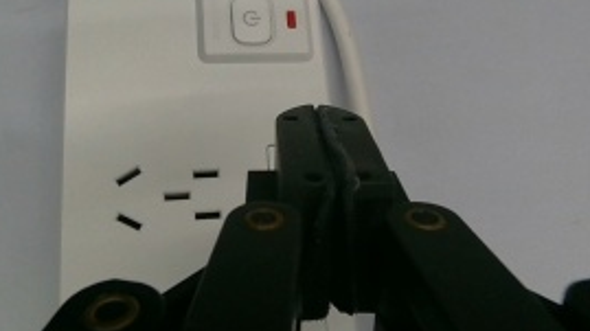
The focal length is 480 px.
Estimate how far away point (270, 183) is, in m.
0.09
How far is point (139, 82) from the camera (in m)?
0.15
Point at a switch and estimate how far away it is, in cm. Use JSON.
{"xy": [253, 18], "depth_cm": 16.1}
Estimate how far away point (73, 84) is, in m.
0.15
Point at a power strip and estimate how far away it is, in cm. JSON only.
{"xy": [196, 58], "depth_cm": 15.7}
